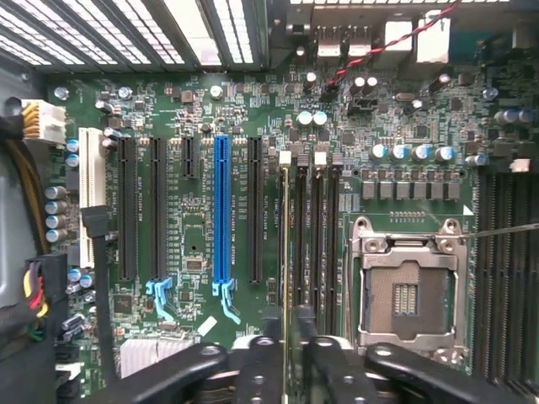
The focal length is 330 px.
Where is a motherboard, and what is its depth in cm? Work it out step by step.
Location: (257, 191)
Opposite edges: (47, 235), (511, 214)
Apparent size = sqrt((511 - 47)**2 + (235 - 214)**2) = 464 px
Actual size ~ 29.2 cm
Distance = focal length * actual size / apparent size = 330 * 29.2 / 464 = 20.8 cm
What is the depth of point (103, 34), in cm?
16.1
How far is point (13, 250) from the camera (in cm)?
19.7
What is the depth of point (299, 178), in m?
0.21
